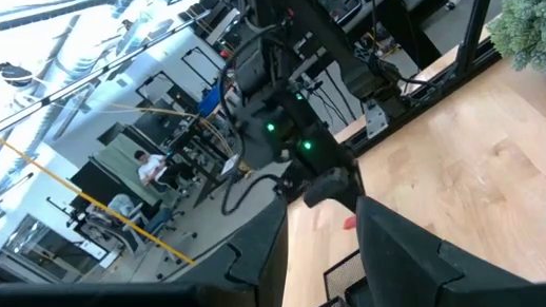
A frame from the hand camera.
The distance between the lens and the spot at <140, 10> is 5.0 m.
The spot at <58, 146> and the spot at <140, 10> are 2.3 m apart.
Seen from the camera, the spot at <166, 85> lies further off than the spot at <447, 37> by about 2.5 m.
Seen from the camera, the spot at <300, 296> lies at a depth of 0.6 m.
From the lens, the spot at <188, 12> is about 5.3 m away.
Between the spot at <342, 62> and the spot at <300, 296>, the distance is 0.4 m.
